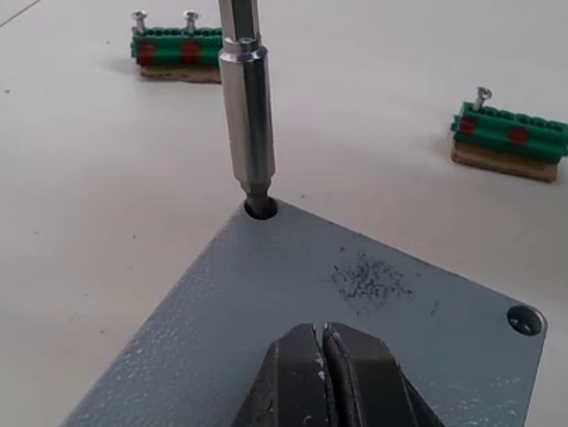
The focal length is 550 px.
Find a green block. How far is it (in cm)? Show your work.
Location: (542, 139)
Opposite edges: (511, 152), (518, 113)
Span in the image = √((518 - 511)² + (152 - 113)²) = 40 px
Actual span ≈ 1.6 cm
Distance = focal length · actual span / span in the image = 550 · 1.6 / 40 = 22.0 cm
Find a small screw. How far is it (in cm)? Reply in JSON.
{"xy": [483, 93], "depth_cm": 22.0}
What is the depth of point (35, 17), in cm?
26.8
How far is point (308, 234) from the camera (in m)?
0.125
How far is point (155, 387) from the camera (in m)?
0.100
